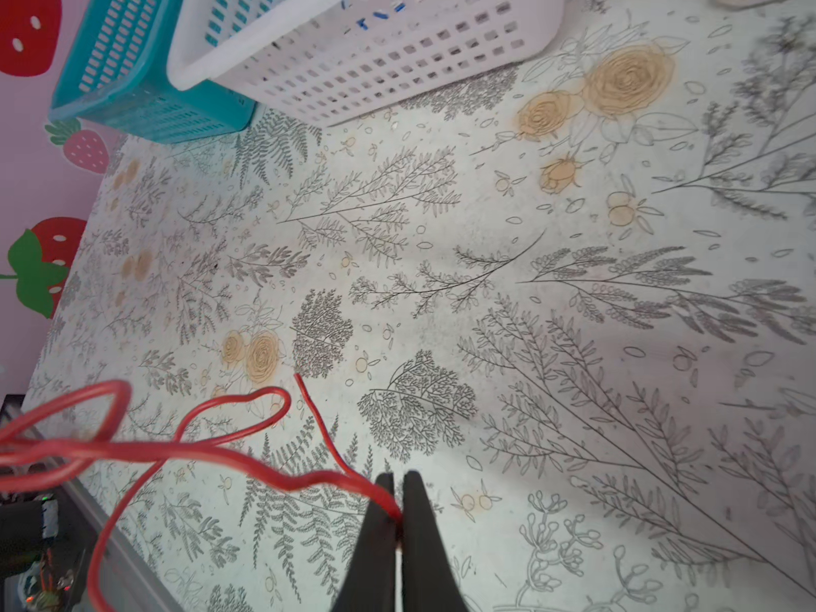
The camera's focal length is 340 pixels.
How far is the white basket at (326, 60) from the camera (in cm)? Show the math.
True size ≈ 21.6 cm
Opposite edges: (168, 63), (507, 63)
Apparent size = 507 - 168 = 339 px
Depth = focal length · true size / apparent size = 340 · 21.6 / 339 = 21.7 cm
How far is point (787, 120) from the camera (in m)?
0.143
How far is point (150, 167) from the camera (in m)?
0.473
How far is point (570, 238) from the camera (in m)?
0.175
